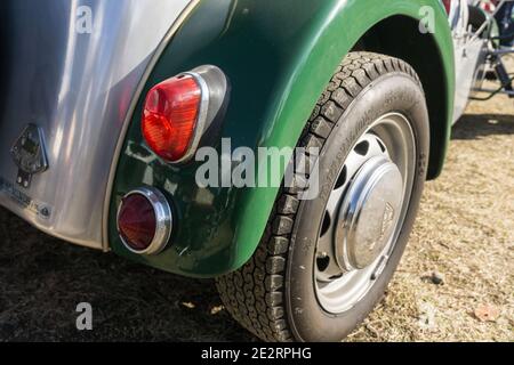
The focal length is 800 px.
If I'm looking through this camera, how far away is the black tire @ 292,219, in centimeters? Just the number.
133.0

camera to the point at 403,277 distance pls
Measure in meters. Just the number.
1.833

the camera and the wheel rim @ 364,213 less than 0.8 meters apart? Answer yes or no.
No.

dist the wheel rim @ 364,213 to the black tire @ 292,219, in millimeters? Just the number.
212

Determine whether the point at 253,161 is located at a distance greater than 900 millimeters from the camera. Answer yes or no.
Yes.

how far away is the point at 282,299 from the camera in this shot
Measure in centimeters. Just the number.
138.8

